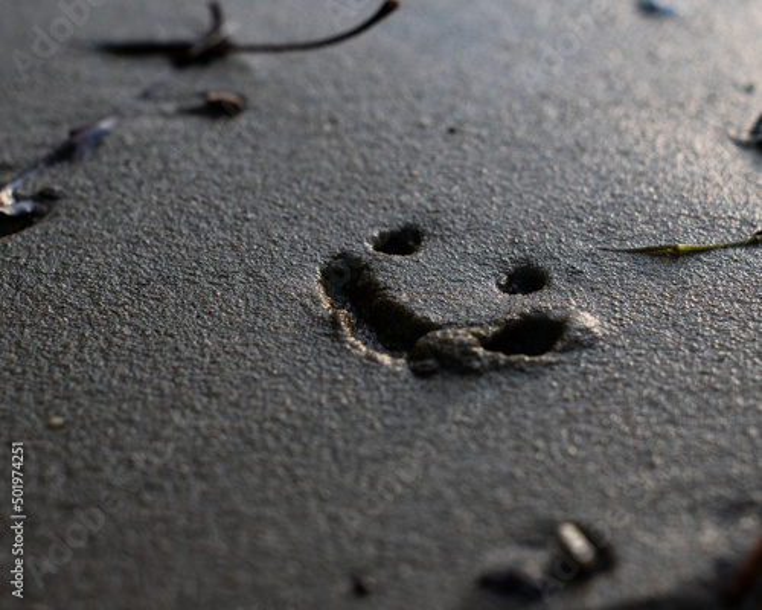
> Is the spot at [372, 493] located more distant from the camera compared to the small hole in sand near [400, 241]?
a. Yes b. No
b
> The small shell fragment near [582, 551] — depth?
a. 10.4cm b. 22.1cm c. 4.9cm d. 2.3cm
b
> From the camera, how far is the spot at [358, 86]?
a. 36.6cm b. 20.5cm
a
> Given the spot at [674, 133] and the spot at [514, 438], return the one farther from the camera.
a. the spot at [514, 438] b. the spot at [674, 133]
b
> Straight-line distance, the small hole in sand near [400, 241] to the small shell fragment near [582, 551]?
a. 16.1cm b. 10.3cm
b
